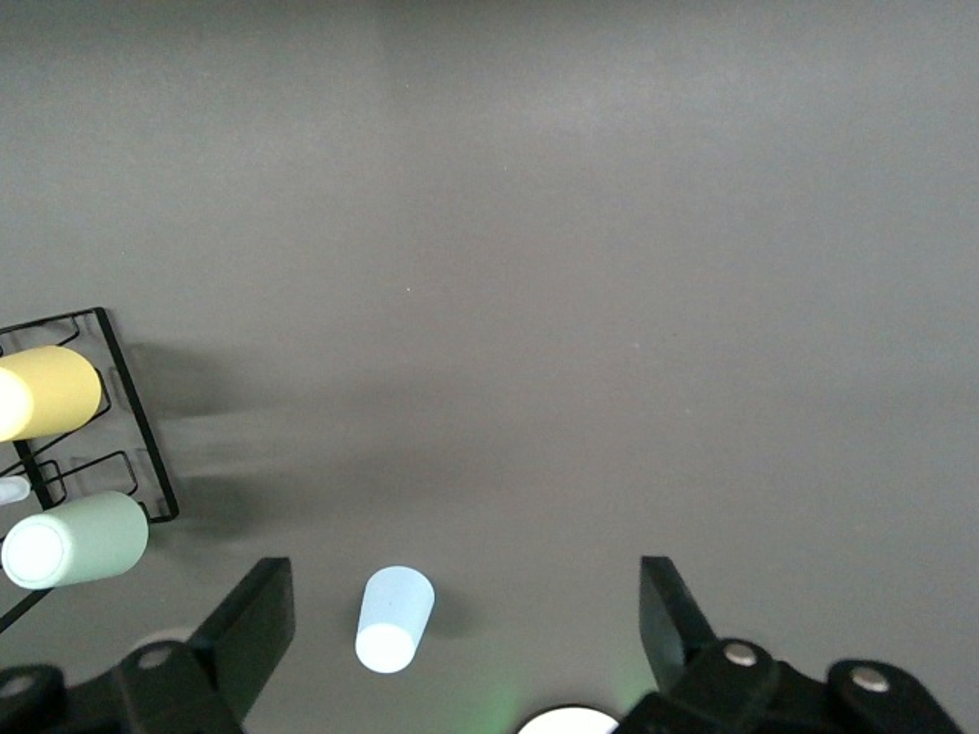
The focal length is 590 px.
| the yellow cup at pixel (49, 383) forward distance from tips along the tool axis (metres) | 0.30 |
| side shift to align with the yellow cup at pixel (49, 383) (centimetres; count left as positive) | 33 |
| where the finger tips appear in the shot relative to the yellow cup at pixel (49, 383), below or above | below |
